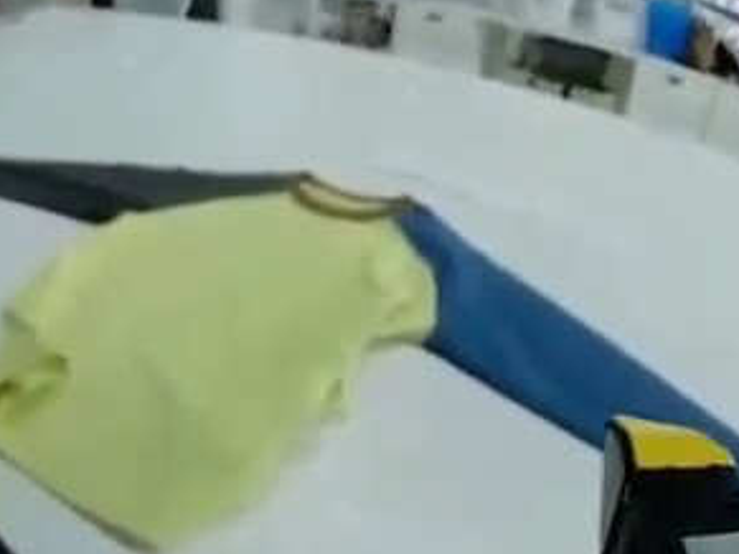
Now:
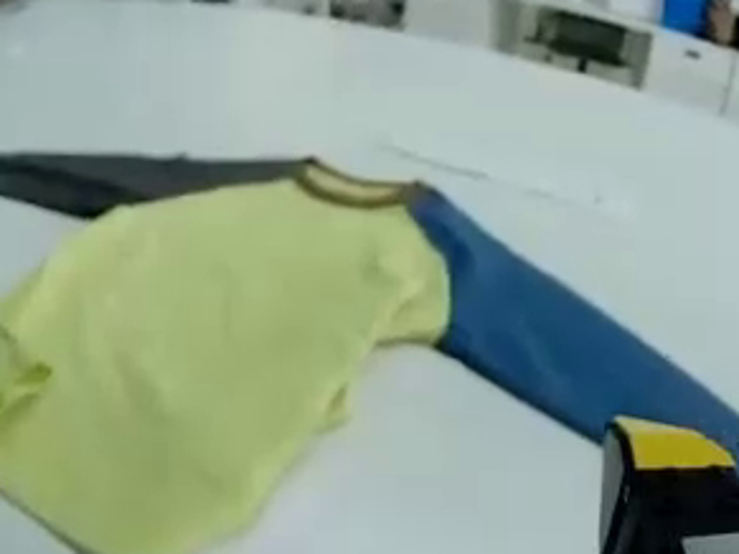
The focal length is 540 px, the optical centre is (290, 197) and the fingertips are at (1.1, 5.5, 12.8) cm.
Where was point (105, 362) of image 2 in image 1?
[118, 354]
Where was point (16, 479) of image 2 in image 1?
[38, 460]
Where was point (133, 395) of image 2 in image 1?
[145, 385]
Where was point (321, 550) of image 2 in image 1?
[324, 527]
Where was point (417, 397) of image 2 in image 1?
[410, 393]
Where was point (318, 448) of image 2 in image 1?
[321, 438]
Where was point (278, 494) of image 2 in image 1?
[284, 478]
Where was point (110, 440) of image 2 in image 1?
[126, 425]
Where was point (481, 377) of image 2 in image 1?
[468, 374]
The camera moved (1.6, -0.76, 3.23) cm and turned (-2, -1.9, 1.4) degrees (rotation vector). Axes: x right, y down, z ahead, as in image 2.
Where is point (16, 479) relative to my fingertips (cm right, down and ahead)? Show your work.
Match in image 1: (38, 460)
Lens distortion: too large to triangulate
Estimated depth ≈ 24.8 cm
Right of the camera ≈ -15.6 cm
Down from the camera ≈ 16.0 cm
From the fingertips = (right, down, depth) − fingertips = (-15.6, 16.0, 24.8) − (1.1, 5.5, 12.8) = (-16.7, 10.5, 12.0) cm
Is that point where the fingertips would close? no
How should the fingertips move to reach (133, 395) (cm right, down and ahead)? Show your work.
Match in image 1: (145, 385)
Lens distortion: too large to triangulate
Estimated depth ≈ 31.1 cm
Right of the camera ≈ -9.8 cm
Down from the camera ≈ 12.3 cm
From the fingertips = (right, down, depth) − fingertips = (-9.8, 12.3, 31.1) − (1.1, 5.5, 12.8) = (-10.9, 6.8, 18.3) cm
Is that point where the fingertips would close? no
